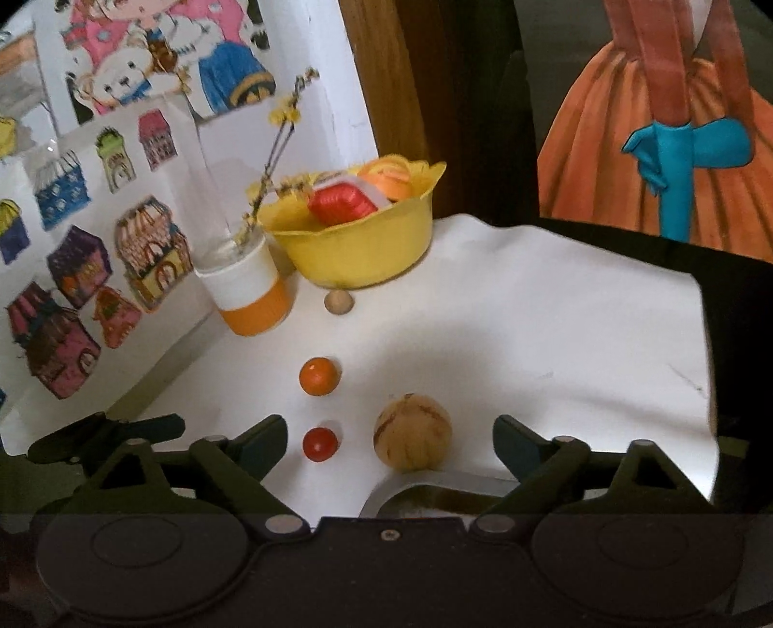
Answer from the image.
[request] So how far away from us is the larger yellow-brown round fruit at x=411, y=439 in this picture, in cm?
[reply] Close to 20.8 centimeters.
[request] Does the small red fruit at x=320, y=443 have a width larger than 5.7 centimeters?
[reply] no
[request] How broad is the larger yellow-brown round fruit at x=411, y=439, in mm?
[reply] About 48 millimeters, judging by the image.
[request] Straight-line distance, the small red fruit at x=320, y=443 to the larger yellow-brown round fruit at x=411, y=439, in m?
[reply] Approximately 0.070 meters.
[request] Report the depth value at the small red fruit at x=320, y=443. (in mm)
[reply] The small red fruit at x=320, y=443 sits about 240 millimeters away.
